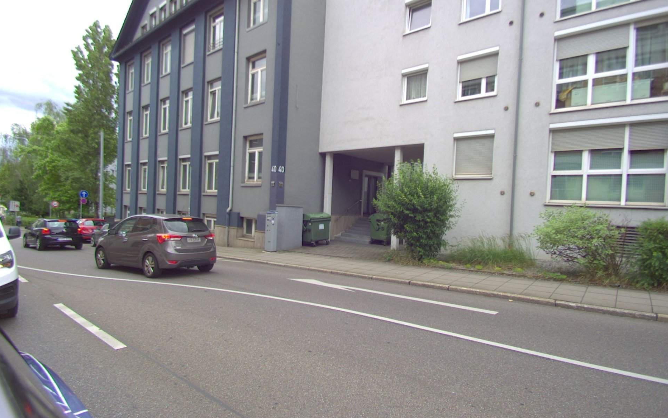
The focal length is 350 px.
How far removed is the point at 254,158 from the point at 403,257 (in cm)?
1046

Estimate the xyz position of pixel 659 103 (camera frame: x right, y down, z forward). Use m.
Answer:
(8.44, -2.67, 9.16)

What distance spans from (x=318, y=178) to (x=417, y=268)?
8305 mm

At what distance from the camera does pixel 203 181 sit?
63.1 ft

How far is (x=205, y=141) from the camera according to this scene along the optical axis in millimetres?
19023

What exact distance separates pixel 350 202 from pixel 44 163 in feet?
126

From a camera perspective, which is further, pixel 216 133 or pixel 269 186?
pixel 216 133

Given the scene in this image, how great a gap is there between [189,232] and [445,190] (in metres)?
7.20

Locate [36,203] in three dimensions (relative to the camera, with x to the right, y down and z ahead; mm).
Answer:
(-42778, -741, 49468)

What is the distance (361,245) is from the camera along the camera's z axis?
52.9 feet

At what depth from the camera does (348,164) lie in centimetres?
1887

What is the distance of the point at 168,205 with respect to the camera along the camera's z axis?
70.2ft

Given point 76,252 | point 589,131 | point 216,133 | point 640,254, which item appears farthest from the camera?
point 216,133

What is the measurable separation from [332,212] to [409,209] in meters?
7.78

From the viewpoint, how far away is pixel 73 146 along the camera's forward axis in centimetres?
3421

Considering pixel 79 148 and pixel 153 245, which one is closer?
pixel 153 245

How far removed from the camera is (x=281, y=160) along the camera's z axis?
49.5ft

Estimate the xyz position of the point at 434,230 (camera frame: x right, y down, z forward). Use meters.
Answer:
(3.02, 0.62, 10.51)

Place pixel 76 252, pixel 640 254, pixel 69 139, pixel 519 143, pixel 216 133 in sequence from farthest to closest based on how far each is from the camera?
pixel 69 139 > pixel 216 133 > pixel 76 252 > pixel 519 143 > pixel 640 254

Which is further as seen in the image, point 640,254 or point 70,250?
point 70,250

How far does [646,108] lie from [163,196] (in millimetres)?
23263

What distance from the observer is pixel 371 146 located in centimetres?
1499

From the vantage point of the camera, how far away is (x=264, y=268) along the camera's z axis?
11.1 metres
